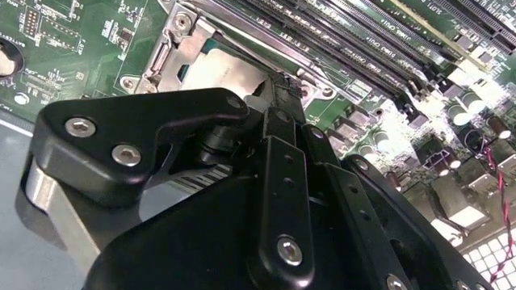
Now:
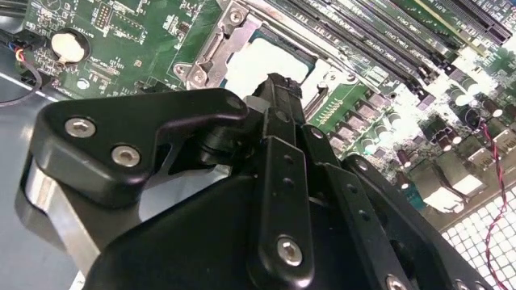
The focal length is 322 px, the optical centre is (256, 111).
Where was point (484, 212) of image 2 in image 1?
[485, 251]
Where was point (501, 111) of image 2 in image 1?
[508, 132]
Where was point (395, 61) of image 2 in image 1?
[380, 73]
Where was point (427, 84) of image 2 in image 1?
[419, 101]
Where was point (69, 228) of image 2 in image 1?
on the gripper
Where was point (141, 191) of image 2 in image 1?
on the gripper
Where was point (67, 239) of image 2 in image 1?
on the gripper
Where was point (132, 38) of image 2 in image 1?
[69, 47]
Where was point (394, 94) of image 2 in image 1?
[380, 111]
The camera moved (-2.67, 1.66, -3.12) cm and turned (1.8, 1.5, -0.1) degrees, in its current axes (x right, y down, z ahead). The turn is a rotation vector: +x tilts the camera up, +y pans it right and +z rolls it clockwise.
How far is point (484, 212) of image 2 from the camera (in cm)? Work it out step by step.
Match in image 1: (485, 251)
Lens distortion: small
With the camera's turn undone = (485, 251) rotated by (-1.8, -1.5, 0.1) degrees = (475, 261)
Disparity in y = 261 - 212 = 49 px
Pixels from centre = 261 - 111 = 150 px
Depth = (focal length × move down - pixels from centre × move ahead) / disparity = (322 × 1.66 - 150 × (-3.12)) / 49 = (534.52 - (-468)) / 49 = 1002.52 / 49 = 20.5 cm
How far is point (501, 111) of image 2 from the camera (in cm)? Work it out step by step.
Match in image 1: (508, 132)
Lens distortion: small
With the camera's turn undone = (508, 132) rotated by (-1.8, -1.5, 0.1) degrees = (495, 142)
Disparity in y = 142 - 111 = 31 px
Pixels from centre = 142 - 111 = 31 px
Depth = (focal length × move down - pixels from centre × move ahead) / disparity = (322 × 1.66 - 31 × (-3.12)) / 31 = (534.52 - (-96.72)) / 31 = 631.24 / 31 = 20.4 cm
